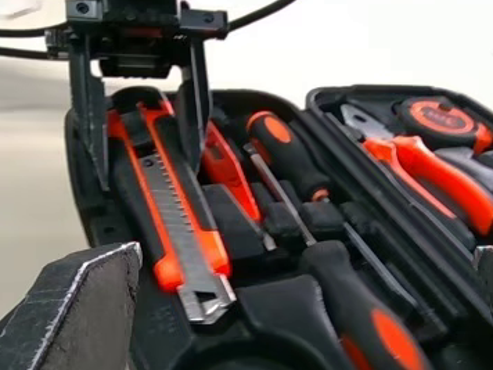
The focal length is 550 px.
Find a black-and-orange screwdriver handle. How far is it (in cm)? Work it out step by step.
Pixel: (380, 344)
Edge pixels: (345, 349), (395, 316)
Span in pixels = sqrt((395 - 345)^2 + (349 - 316)^2) = 60 px
Real span: about 2.4 cm
Depth = focal length * real span / span in pixels = 550 * 2.4 / 60 = 22.0 cm
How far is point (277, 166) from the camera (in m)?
0.300
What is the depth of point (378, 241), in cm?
26.3
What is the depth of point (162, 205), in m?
0.238
